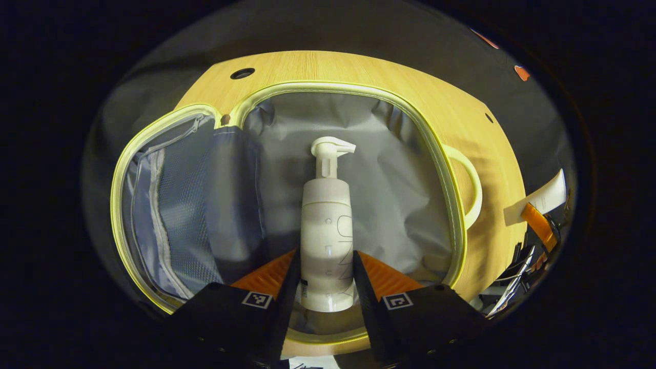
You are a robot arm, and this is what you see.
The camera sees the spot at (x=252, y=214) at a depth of 0.143 m.
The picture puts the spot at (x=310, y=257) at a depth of 0.121 m.
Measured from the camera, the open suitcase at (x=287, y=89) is 0.156 m away.
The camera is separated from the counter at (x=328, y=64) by 0.281 m.
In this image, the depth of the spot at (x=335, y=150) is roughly 0.173 m.
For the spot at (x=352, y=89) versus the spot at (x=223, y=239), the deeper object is the spot at (x=352, y=89).
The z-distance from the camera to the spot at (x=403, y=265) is 0.180 m.
